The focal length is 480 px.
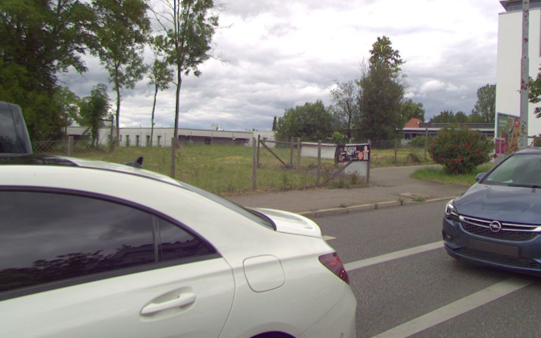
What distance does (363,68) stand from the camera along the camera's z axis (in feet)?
198

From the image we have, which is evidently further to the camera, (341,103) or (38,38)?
(341,103)

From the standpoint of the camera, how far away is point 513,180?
5947 mm

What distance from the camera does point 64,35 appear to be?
24.2m

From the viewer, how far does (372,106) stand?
5846cm

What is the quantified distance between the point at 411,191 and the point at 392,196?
130 cm

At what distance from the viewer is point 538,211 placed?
16.4 feet

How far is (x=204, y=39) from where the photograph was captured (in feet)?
103

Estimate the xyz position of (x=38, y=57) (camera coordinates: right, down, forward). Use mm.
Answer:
(-12345, -5727, 25218)

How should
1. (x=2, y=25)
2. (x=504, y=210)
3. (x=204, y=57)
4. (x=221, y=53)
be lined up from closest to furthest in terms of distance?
(x=504, y=210) → (x=2, y=25) → (x=204, y=57) → (x=221, y=53)

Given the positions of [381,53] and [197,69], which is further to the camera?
[381,53]

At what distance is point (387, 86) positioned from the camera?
57.3m

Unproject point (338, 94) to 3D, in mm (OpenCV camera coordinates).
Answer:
(8999, -9367, 61939)

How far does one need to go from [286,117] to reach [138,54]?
70.4 ft

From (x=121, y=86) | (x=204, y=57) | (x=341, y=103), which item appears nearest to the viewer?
(x=204, y=57)

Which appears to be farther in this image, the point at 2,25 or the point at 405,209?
the point at 2,25

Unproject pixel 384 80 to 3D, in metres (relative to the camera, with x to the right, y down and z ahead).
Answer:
(14.28, -10.68, 59.12)

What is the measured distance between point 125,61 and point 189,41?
711 cm

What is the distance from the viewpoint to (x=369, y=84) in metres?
58.4

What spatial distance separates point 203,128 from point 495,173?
57.0 m

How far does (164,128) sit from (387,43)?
1245 inches

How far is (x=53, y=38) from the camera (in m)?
24.3

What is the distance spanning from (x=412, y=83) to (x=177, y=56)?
35.2m
